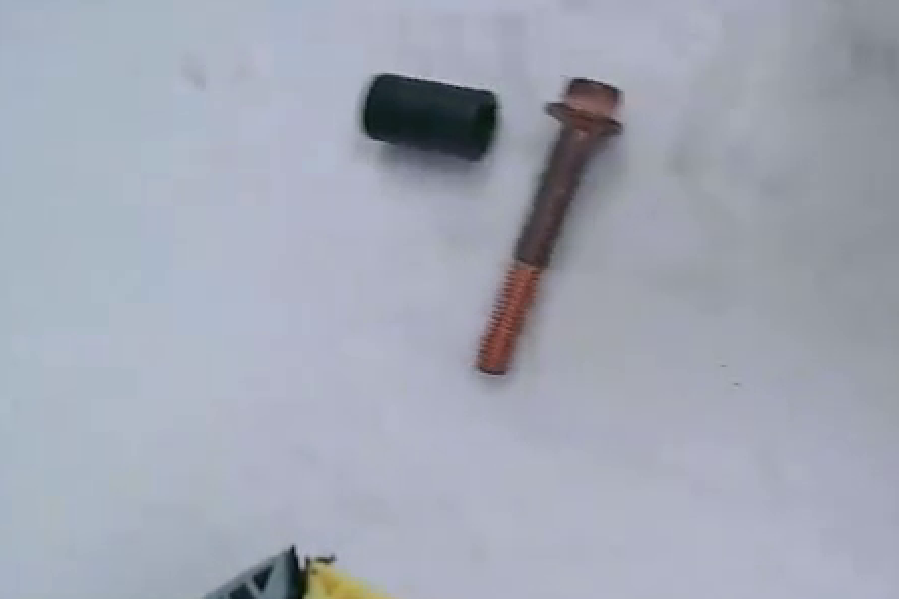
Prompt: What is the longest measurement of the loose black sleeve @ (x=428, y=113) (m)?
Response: 0.037 meters

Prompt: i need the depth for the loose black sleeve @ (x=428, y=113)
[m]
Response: 0.242 meters

